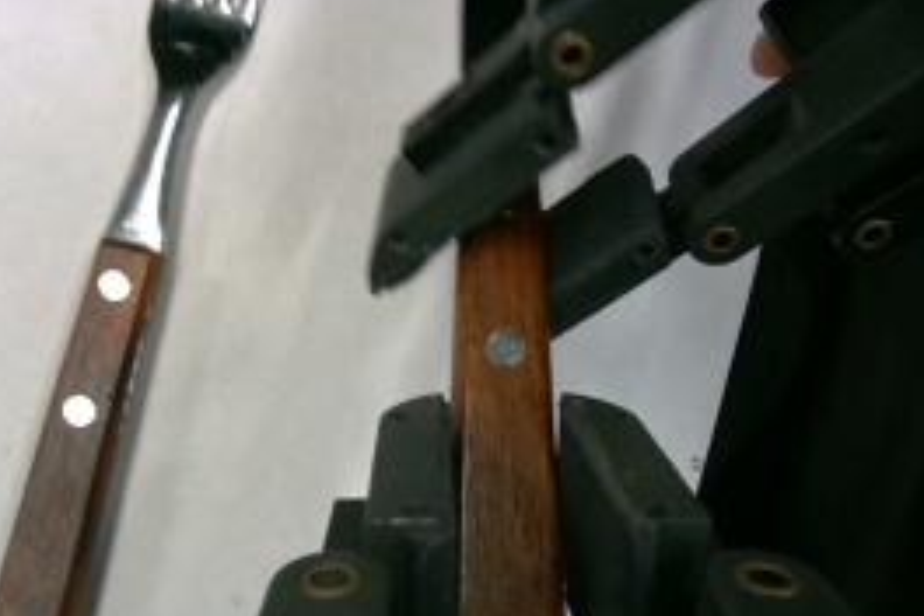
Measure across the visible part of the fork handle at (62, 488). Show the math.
Physical span ~ 1.4 cm
Edges: (30, 479), (104, 501)
Apparent span = sqrt((104 - 30)**2 + (501 - 479)**2) = 77 px
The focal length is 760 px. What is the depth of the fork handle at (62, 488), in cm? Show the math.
Depth = focal length * physical span / apparent span = 760 * 1.4 / 77 = 13.8 cm
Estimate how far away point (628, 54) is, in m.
0.099
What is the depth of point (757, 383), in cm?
18.8
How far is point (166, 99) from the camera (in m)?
0.173
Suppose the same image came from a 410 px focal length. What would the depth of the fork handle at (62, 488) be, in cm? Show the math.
Depth = focal length * physical span / apparent span = 410 * 1.4 / 77 = 7.5 cm
